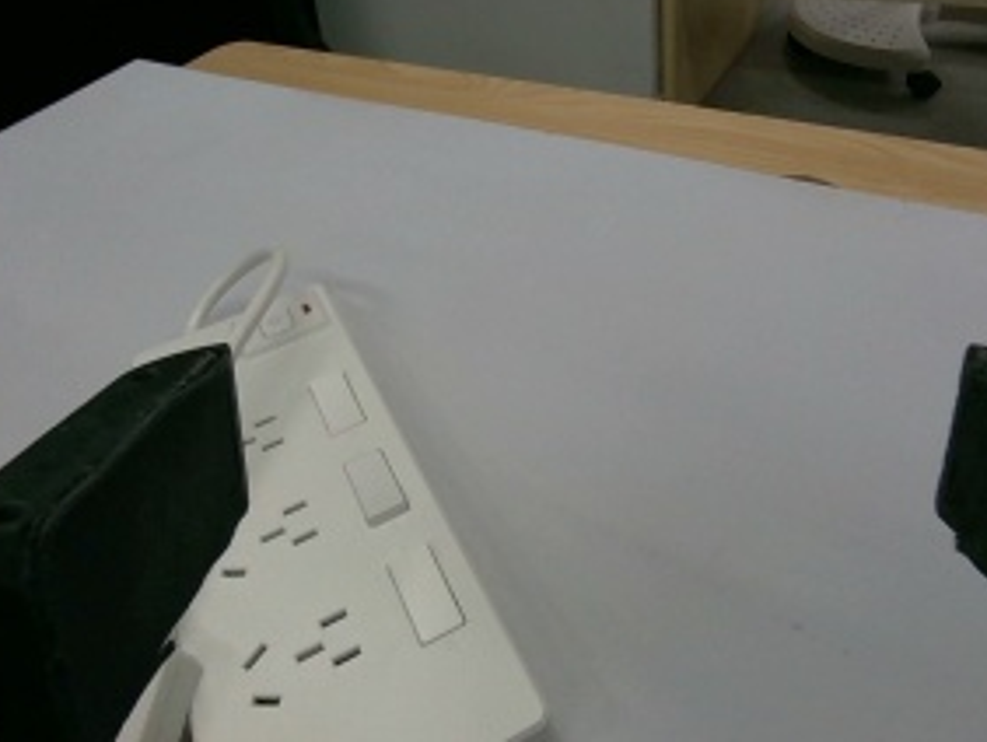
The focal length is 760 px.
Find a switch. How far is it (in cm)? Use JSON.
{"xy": [421, 582], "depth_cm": 22.2}
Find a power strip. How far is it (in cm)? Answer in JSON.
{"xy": [344, 631], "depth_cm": 21.4}
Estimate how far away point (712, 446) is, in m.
0.277
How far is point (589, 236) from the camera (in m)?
0.380
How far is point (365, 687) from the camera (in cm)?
20.1
